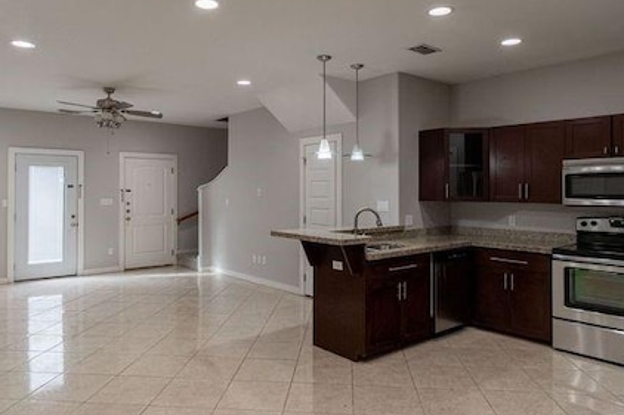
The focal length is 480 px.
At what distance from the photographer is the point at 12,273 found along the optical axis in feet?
24.5

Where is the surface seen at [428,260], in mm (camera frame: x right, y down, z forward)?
(1087, 500, 4535)

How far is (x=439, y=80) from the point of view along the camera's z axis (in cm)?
555

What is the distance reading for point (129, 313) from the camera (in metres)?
5.66

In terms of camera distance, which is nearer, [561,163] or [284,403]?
[284,403]

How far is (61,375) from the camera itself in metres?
3.74

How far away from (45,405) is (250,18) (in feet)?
10.2

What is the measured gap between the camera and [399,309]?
14.1ft

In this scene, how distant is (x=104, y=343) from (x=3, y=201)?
13.8ft

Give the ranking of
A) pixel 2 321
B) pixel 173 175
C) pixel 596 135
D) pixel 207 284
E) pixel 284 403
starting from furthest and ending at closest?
pixel 173 175 → pixel 207 284 → pixel 2 321 → pixel 596 135 → pixel 284 403

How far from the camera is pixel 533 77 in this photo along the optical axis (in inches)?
200

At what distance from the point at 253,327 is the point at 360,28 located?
3.14 metres

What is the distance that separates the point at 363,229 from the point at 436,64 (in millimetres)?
1842

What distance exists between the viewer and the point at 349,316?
4109mm

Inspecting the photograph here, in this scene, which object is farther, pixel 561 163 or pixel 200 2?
pixel 561 163

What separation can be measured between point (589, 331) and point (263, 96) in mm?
4466

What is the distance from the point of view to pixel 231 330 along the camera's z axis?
5001mm

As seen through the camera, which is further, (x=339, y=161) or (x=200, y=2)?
(x=339, y=161)

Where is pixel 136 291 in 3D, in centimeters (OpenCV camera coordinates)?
(-254, 122, 691)

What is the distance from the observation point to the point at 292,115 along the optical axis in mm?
6342

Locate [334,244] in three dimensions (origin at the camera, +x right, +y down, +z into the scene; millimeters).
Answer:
(185, 303, 3945)

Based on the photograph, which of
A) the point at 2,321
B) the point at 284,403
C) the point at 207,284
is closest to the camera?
the point at 284,403

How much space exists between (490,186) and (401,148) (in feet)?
3.37
